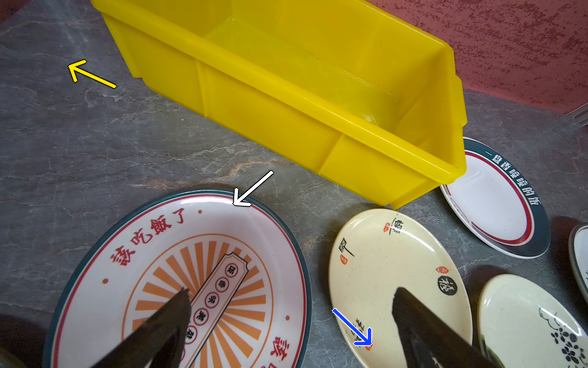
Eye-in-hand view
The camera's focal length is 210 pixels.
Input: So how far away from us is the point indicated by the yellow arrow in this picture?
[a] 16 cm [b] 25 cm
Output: [b]
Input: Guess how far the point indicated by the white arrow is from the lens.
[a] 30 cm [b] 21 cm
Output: [b]
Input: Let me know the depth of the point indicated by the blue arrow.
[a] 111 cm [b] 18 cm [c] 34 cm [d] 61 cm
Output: [b]
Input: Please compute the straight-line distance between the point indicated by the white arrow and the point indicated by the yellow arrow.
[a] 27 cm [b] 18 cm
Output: [a]
